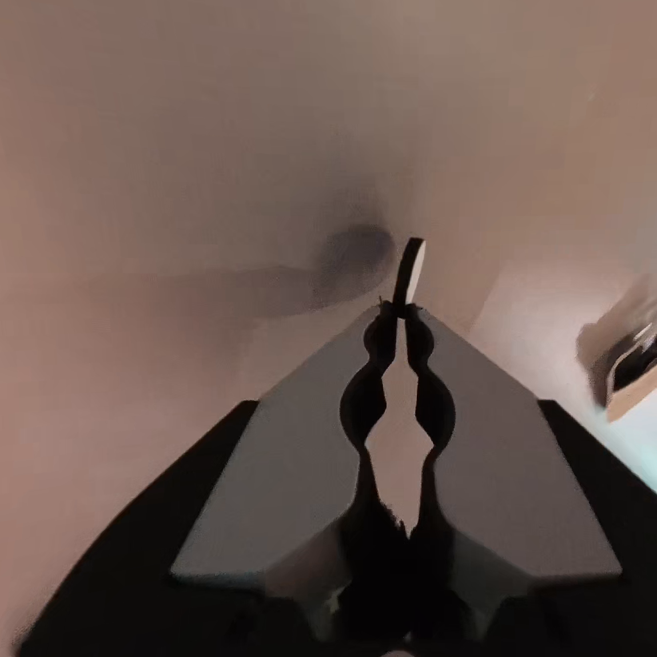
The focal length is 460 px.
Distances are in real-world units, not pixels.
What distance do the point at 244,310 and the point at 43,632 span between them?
10.1cm

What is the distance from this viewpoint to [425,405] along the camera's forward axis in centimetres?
10.4

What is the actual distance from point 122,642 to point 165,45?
0.363 feet

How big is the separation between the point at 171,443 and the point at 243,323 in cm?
5.2

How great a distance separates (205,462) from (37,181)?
0.244ft

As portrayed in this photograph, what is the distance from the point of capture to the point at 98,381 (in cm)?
14.6

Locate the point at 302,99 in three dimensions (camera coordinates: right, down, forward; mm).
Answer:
(-5, -57, 125)

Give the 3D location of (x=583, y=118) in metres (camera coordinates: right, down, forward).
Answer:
(0.116, -0.094, 0.199)

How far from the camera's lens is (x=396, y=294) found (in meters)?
0.143

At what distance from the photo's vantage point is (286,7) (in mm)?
114

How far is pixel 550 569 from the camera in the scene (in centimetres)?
5.8

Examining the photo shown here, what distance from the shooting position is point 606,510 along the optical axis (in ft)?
0.212

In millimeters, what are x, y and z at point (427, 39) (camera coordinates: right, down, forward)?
(28, -78, 129)

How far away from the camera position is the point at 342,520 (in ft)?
0.229

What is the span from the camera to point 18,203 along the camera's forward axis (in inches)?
4.56

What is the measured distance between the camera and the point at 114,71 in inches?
4.30

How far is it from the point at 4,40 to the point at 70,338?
6.6 centimetres
